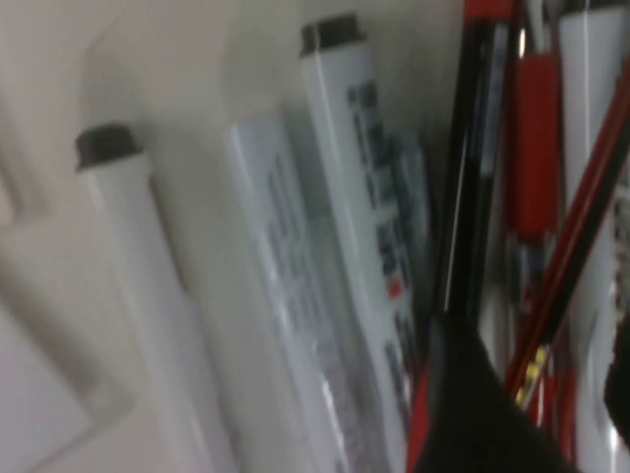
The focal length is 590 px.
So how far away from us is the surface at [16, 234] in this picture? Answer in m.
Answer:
The surface at [16, 234] sits about 0.164 m away.
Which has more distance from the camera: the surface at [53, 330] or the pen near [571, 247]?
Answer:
The surface at [53, 330] is the more distant one.
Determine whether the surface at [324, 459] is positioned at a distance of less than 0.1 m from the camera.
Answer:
No.
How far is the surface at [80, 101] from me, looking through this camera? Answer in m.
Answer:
Its depth is about 0.156 m.
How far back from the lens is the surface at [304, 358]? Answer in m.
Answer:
Somewhere near 0.157 m.
